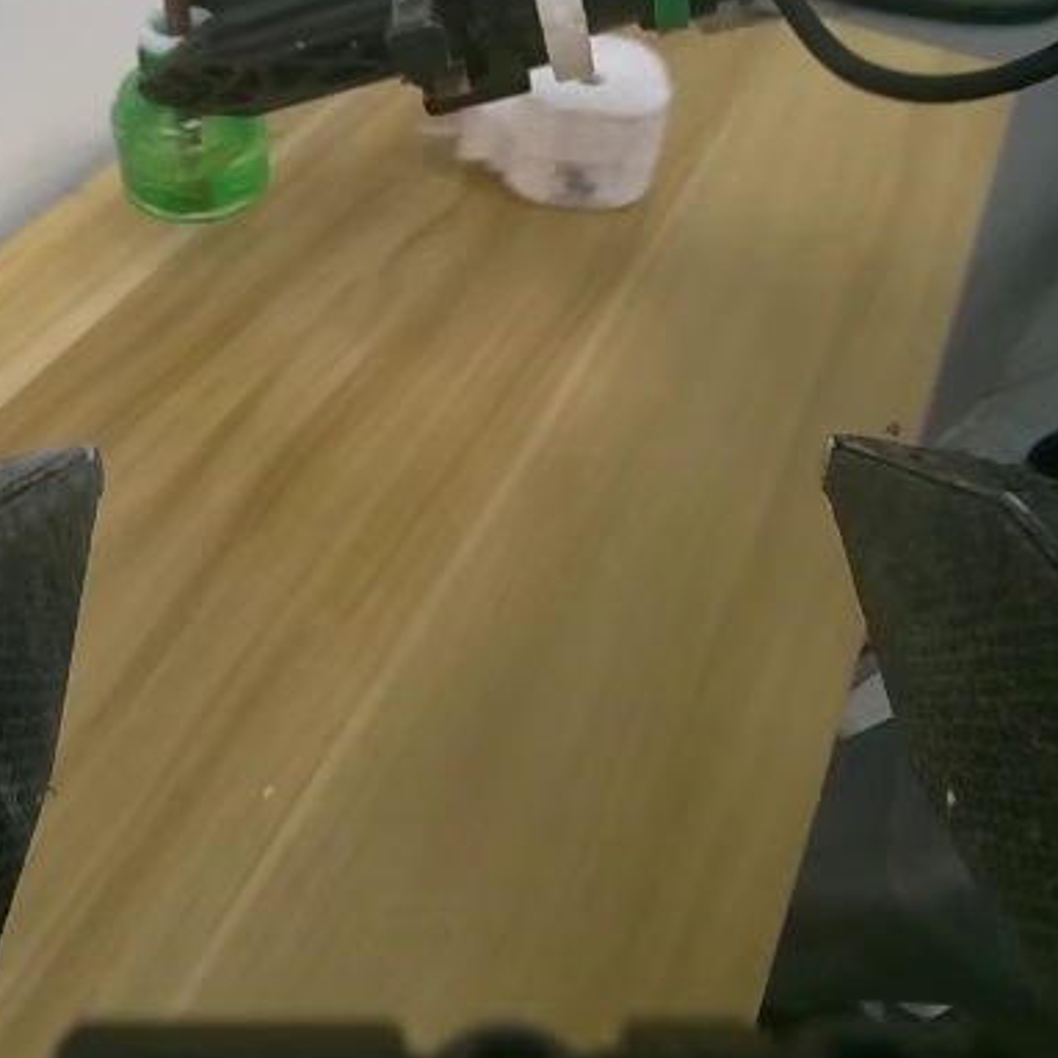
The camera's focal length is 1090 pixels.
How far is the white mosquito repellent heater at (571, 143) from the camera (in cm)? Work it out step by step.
Real size ≈ 6.6 cm
Edges: (502, 181), (669, 90)
Size in pixels = √((669 − 502)² + (181 − 90)²) = 190 px
Distance from the camera = focal length × real size / size in pixels = 1090 × 6.6 / 190 = 37.9 cm
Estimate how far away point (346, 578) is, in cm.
28.1
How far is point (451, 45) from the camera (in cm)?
25.1
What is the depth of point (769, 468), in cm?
31.1
